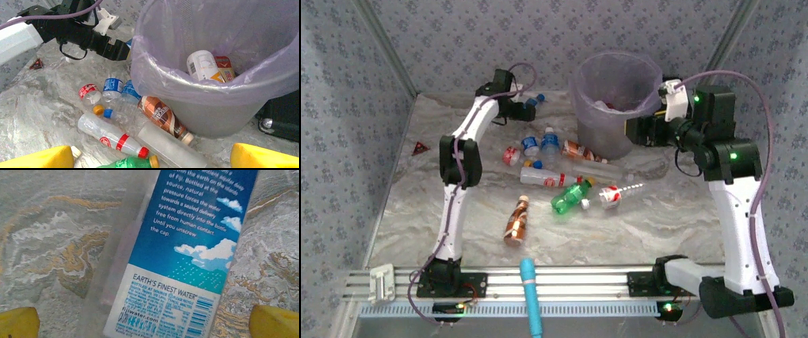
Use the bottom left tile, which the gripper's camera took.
Query: Should you shift left or right to be lined up with the bottle seen at (181,242)?
Result: Right.
Query: Report the depth value at the bottle seen at (181,242). Roughly is fine. Write numbers in words.
Result: Eighty-two millimetres.
Query: Vertically, in the tool's frame, how far is it from the tool tip's line to the bottle seen at (181,242)? Roughly is fine. Write numbers in words.
Result: Up thirty-four millimetres.
